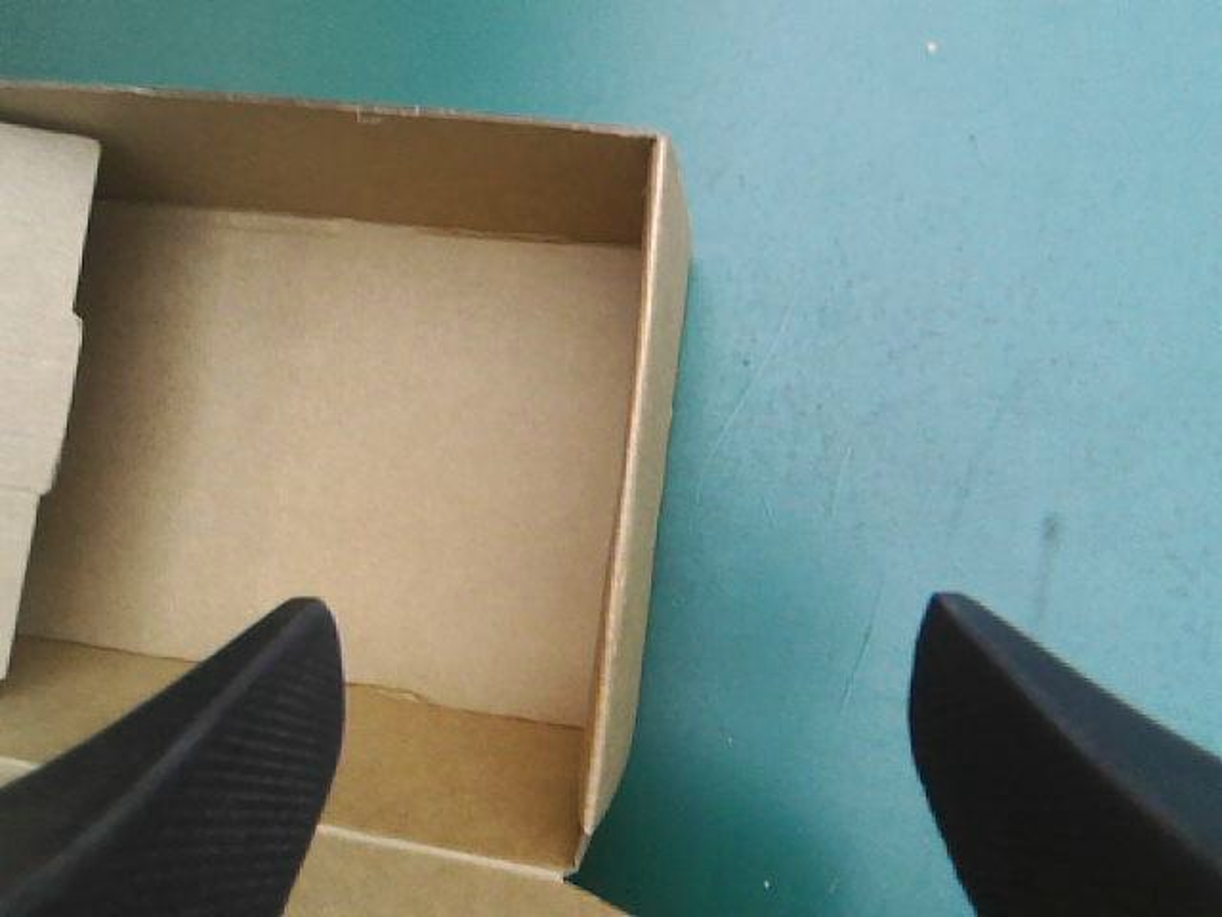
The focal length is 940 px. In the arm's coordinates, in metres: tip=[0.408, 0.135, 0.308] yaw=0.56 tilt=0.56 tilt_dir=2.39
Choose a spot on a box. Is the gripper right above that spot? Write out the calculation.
Box: pixel (379, 354)
Going straight down, the gripper lands at: (702, 611)
Gap right in the image ≈ -0.124 m
Gap up in the image ≈ 0.094 m
Image right, in the arm's axes = (cos(yaw), sin(yaw)) = (cos(0.56), sin(0.56)) = (0.847, 0.531)
Image up, in the arm's axes = (-sin(yaw), cos(yaw)) = (-0.531, 0.847)
Move = gap right × image right + gap up × image up = -0.124 × (0.847, 0.531) + 0.094 × (-0.531, 0.847) = (-0.155, 0.014) m
Target = tip + move = (0.408, 0.135) + (-0.155, 0.014) = (0.253, 0.149) m
Distance to move = √((-0.155)² + 0.014²) = 0.156 m
Lined up (within 0.02 m)? 0.156 ≥ 0.02, so no
